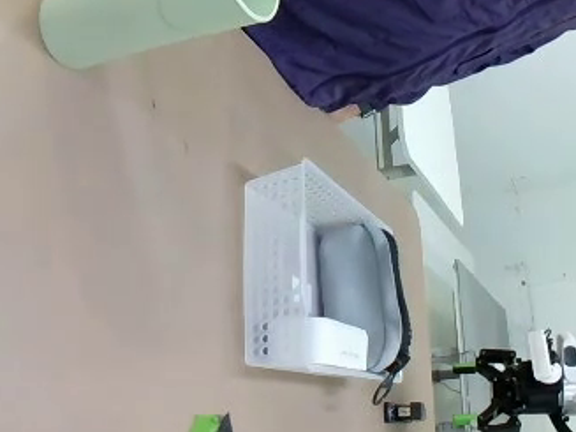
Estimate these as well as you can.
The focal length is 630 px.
Input: Give the depth of the spot at pixel (548,20) relative to the camera. (Unit: cm)
Output: 72.9 centimetres from the camera.
Input: Is the spot at pixel (460,298) nearer than 400 centimetres to the camera or not?
Output: Yep
Input: Roughly how much farther back than the spot at pixel (272,224) is the spot at pixel (527,73), in cm?
Output: Estimated 224.1 centimetres.
Input: From where the camera sits, does the spot at pixel (266,332) lie nearer than the spot at pixel (520,76)?
Output: Yep
Input: Is the spot at pixel (34,224) out past 60 centimetres from the camera?
Output: Nope
Input: What's the as-the-crow-flies distance from the spot at pixel (527,73) to the spot at pixel (272,224), in cm?
Output: Approximately 262.4 centimetres.
Input: Find the distance between the spot at pixel (34,224) and the spot at pixel (266,332). (Unit: cm)
Output: Estimated: 27.9 centimetres.
